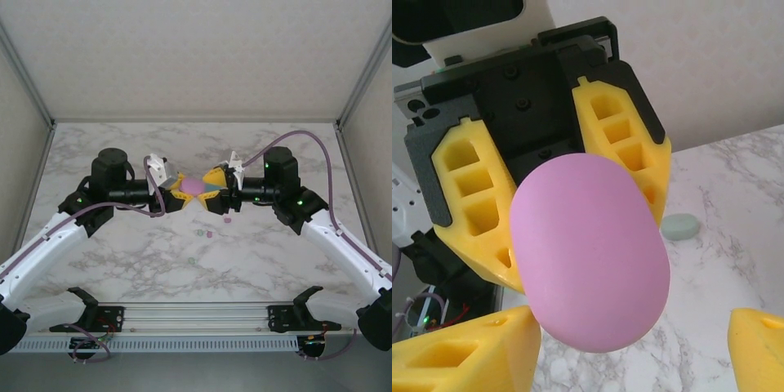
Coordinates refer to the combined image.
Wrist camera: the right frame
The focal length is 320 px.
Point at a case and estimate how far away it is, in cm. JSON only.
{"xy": [588, 254], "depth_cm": 8.3}
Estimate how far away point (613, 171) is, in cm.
9.6
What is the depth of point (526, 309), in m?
0.086
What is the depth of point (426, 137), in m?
0.113
